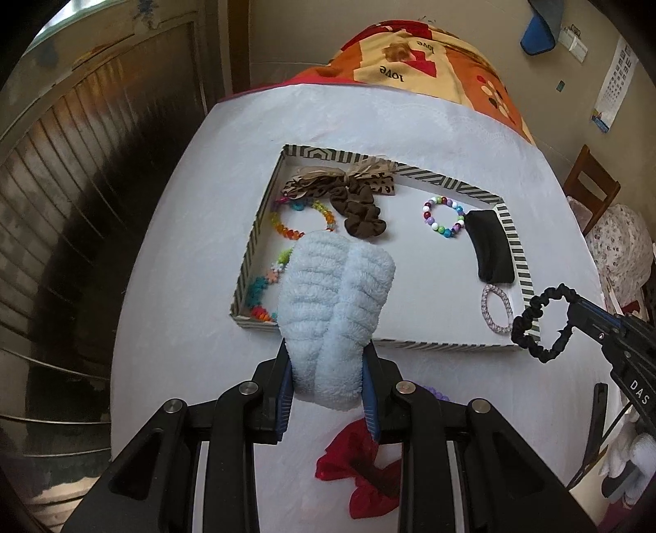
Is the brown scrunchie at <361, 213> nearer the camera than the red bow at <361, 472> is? no
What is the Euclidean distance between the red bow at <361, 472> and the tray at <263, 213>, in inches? 10.1
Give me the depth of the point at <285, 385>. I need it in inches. 3.3
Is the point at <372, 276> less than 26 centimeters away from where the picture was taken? yes
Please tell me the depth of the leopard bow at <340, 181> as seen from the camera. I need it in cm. 27.7
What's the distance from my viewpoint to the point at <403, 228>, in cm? 29.1
